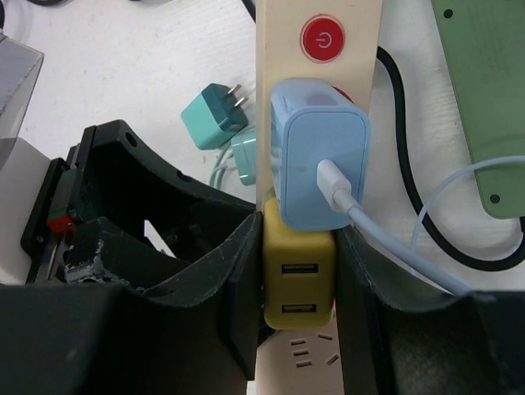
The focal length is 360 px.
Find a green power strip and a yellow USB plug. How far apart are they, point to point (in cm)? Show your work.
Green power strip: pixel (504, 101), depth ≈ 20.9 cm
Yellow USB plug: pixel (299, 258), depth ≈ 12.3 cm
Difference in the image plane ≈ 13.9 cm
Depth difference = 20.9 - 12.3 = 8.6 cm
Total distance = √(difference in the image plane² + depth difference²) = √(13.9² + 8.6²) = 16.3 cm
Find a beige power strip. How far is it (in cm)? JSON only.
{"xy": [320, 0], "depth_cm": 12.6}
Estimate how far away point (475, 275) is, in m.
0.25
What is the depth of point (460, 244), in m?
0.25
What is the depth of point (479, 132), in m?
0.22
